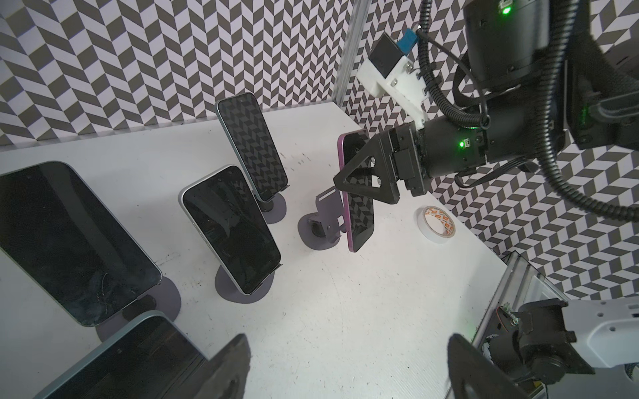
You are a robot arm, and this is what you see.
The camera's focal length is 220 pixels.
How much distance separates the camera from the purple phone at <359, 220>? Roughly is fine. Use a full sentence.
=> The purple phone at <359, 220> has a depth from the camera of 12 inches.
Need depth of the point at <409, 90> from the camera. Roughly is fine. Use a full sentence.
=> The depth at the point at <409, 90> is 9 inches.
Ranking the point at <283, 327> and the point at <145, 289> by distance from the camera, which comes out farther? Use a full sentence.
=> Of the point at <283, 327> and the point at <145, 289>, the more distant from the viewpoint is the point at <283, 327>.
